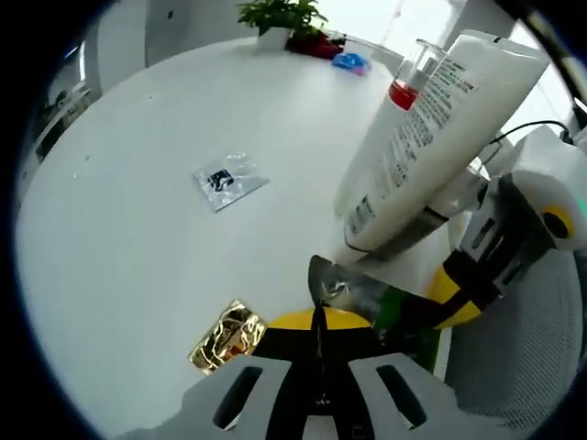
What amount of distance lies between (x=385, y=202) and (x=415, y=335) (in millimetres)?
126

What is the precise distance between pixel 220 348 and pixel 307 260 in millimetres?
99

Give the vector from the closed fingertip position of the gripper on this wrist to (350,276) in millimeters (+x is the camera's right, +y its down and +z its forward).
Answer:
(31, -14, 12)

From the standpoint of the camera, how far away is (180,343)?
10.0cm

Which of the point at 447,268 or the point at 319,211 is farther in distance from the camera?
the point at 319,211

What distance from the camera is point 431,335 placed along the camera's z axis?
0.126 metres

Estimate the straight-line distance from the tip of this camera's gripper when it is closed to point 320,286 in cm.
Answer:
1.5

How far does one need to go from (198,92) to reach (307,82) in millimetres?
250

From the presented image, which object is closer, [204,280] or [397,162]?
[397,162]

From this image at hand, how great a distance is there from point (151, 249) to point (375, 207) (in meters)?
0.180

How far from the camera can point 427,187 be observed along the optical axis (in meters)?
0.074

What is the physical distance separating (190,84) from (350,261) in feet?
1.609

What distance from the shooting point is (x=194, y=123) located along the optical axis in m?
0.217

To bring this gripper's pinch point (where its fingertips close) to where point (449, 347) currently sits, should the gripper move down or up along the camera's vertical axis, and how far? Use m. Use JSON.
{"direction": "down", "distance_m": 0.081}

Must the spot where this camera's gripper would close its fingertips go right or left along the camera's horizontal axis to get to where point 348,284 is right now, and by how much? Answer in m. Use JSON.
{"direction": "right", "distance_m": 0.029}

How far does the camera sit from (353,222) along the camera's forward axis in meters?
0.125

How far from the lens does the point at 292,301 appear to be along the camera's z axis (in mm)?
139

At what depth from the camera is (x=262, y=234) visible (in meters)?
0.160

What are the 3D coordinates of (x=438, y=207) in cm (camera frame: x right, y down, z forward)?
(7.6, -1.1, 9.8)

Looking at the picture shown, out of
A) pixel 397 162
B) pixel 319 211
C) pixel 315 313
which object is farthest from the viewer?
pixel 319 211

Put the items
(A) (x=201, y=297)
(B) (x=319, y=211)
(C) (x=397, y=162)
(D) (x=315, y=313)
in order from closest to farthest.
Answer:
(C) (x=397, y=162)
(D) (x=315, y=313)
(A) (x=201, y=297)
(B) (x=319, y=211)

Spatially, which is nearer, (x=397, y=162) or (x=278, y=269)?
(x=397, y=162)

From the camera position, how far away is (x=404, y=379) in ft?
0.138

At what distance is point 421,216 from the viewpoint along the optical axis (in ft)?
0.356

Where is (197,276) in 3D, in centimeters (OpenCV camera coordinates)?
(-9.0, 3.9, 13.0)

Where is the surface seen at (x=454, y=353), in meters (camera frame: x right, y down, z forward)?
(0.155, 0.139, 0.133)

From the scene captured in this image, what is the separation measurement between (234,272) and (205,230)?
0.046 metres
